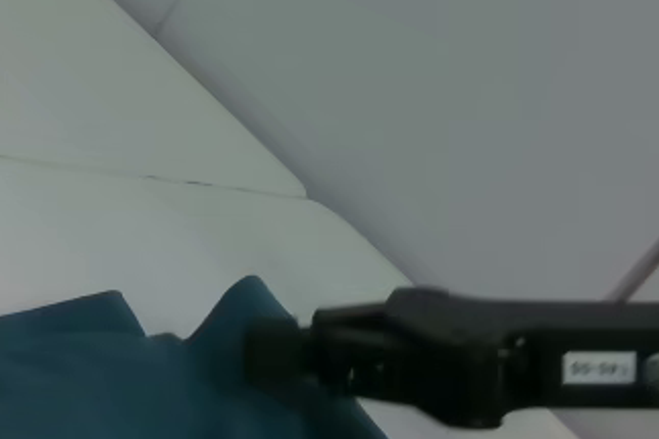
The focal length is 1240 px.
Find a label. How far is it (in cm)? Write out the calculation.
Position in the image: (584, 368)
Opposite edges: (564, 368), (635, 368)
Size in pixels = 635 − 564 = 71 px
True size ≈ 2.3 cm
Distance from the camera = focal length × true size ÷ size in pixels = 1240 × 2.3 ÷ 71 = 40.2 cm
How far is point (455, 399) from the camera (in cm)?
42.1
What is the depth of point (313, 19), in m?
0.898
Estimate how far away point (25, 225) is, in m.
0.521
